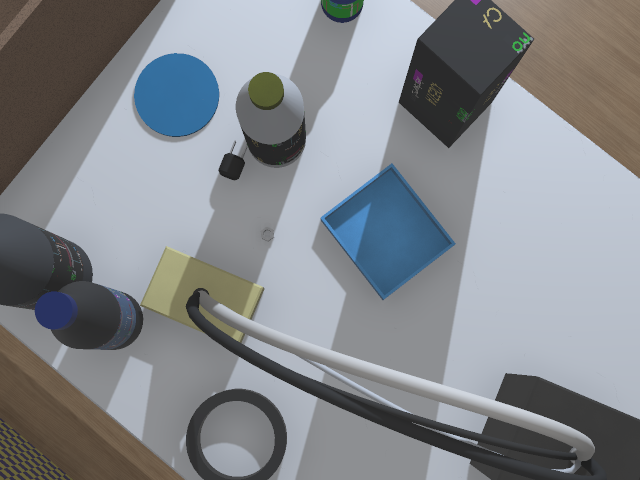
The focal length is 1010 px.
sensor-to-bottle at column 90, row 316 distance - 0.852 metres
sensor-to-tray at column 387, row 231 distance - 1.033 metres
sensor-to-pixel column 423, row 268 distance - 1.013 metres
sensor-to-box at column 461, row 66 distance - 0.835 metres
